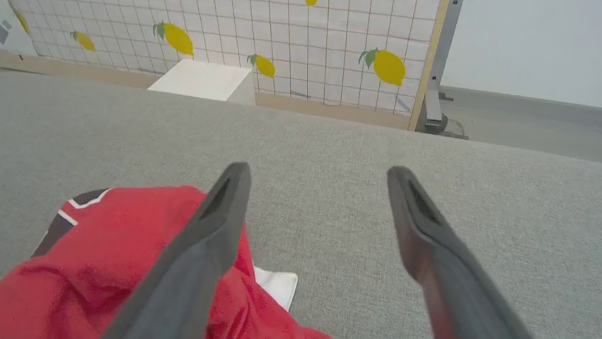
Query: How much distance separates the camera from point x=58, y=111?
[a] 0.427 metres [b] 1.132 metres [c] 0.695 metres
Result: a
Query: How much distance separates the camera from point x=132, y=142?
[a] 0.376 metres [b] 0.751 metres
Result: a
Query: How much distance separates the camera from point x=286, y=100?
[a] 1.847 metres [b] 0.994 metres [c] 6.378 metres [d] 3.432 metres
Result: b
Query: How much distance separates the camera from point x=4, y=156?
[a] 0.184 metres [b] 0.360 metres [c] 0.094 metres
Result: b
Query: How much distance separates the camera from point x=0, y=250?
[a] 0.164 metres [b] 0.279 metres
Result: b
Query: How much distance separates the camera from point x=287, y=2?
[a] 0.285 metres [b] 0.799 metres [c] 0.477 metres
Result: b
